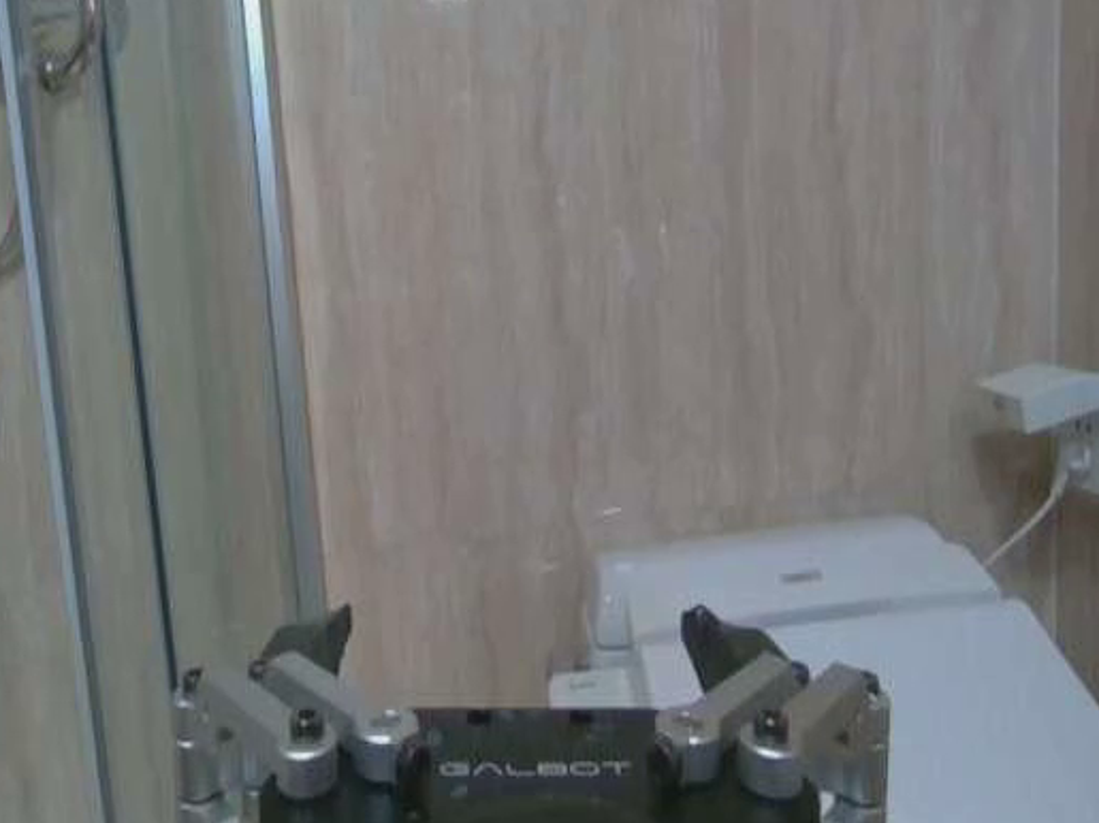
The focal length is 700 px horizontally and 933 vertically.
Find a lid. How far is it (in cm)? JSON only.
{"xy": [799, 574], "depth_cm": 73.3}
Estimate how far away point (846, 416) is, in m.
0.97
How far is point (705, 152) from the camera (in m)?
0.95
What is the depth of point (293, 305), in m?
0.94
